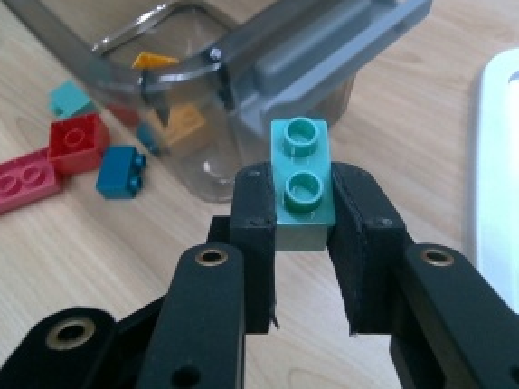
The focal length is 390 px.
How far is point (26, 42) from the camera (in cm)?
33.9
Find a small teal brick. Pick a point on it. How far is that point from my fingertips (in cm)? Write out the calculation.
Where the fingertips would meet: at (299, 194), depth ≈ 11.2 cm
Small teal brick: at (304, 212), depth ≈ 9.2 cm
Ahead = object depth - fingertip depth = 9.2 - 11.2 = -2.0 cm
Right of the fingertips ≈ 0.0 cm
Down from the fingertips ≈ 0.3 cm
Distance = √(ahead² + right² + down²) = √((-2.0)² + 0.0² + 0.3²) = 2.0 cm
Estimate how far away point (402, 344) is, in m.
0.071
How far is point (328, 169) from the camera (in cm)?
9.9
